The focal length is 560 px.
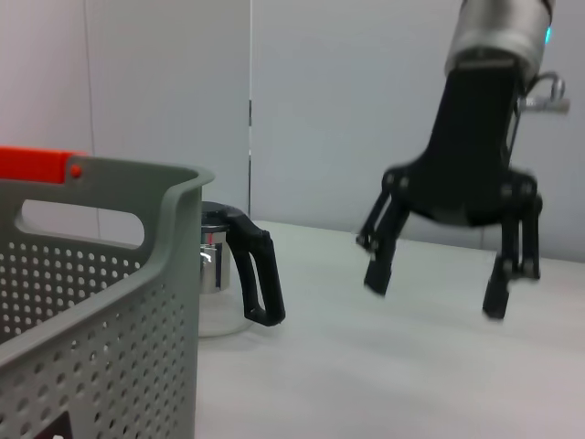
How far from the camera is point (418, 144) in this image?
0.858 m

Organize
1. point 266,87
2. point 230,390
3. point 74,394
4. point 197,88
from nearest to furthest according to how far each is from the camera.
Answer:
point 74,394 < point 230,390 < point 197,88 < point 266,87

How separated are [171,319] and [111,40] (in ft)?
1.320

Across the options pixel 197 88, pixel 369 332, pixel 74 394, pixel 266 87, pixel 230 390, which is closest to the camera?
pixel 74 394

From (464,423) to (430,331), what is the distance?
157 millimetres

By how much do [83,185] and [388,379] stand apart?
29.8 cm

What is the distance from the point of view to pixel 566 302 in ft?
2.202

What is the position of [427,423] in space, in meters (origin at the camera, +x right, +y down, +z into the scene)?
(0.107, 0.153, 0.428)

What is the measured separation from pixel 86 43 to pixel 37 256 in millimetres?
255

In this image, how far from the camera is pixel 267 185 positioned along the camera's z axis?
94.7 centimetres

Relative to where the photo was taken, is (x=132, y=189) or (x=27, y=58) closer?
(x=132, y=189)

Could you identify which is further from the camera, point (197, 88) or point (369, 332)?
point (197, 88)

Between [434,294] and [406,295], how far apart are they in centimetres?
3.7

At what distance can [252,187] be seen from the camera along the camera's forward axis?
95.7 cm

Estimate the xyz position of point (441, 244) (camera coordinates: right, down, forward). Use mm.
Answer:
(243, 34, 877)

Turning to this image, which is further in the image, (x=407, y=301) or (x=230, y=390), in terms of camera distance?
(x=407, y=301)

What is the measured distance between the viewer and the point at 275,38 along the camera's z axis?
2.876 ft

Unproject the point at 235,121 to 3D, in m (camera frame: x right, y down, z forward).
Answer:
(-0.081, -0.162, 0.884)

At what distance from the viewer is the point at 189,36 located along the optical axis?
2.416ft

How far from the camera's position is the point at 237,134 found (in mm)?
897

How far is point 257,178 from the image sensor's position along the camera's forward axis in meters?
0.950

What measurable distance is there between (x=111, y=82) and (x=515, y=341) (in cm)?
50.5

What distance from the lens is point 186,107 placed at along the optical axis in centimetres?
75.4
